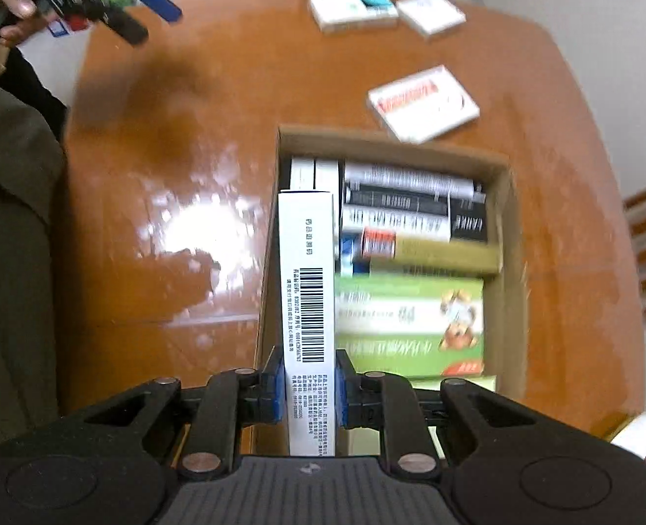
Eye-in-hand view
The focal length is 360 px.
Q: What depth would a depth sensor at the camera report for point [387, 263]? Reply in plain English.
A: It's about 0.304 meters away.
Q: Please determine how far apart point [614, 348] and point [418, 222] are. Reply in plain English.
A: They're about 0.390 meters apart.
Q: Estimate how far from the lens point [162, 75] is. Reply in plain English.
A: It's 0.383 meters away.
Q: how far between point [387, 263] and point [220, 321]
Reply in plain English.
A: Around 0.169 meters.
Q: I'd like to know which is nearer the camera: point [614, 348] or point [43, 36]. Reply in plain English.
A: The closer one is point [614, 348].
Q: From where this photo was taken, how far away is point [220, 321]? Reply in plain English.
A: It's 0.344 meters away.
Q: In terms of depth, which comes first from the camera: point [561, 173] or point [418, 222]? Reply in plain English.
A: The nearer one is point [418, 222].
